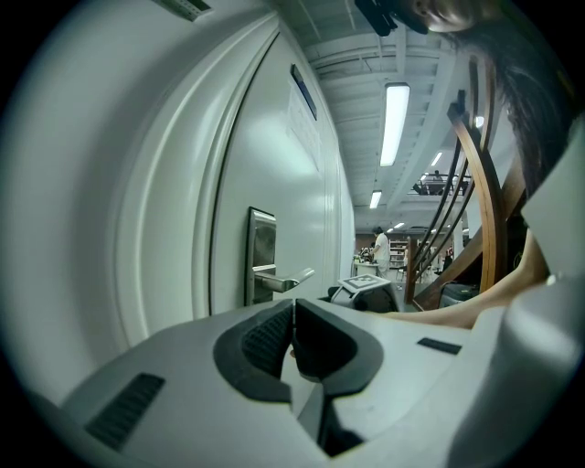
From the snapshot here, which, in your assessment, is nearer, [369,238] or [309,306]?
[309,306]

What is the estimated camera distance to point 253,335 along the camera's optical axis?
0.207 ft

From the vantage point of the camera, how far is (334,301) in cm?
16.8

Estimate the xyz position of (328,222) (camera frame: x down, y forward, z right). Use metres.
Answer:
(-0.059, 0.750, 0.197)

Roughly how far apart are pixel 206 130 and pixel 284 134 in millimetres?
249

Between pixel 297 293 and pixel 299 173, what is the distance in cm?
37.1

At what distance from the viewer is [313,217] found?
0.533 metres

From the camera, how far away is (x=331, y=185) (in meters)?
0.823

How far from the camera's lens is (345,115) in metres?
1.234

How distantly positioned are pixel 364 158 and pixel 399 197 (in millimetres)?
1685

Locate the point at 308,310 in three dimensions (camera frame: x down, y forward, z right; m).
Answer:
(0.054, 0.088, 0.011)

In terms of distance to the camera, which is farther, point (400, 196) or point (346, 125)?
point (400, 196)

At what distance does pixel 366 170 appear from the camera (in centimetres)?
226.4

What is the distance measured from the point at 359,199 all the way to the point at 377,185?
832mm

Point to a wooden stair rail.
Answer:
(494, 214)

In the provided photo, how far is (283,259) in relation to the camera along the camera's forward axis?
1.080 feet

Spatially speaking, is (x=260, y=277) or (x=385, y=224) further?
(x=385, y=224)

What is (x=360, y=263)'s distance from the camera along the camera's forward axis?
2.738 m
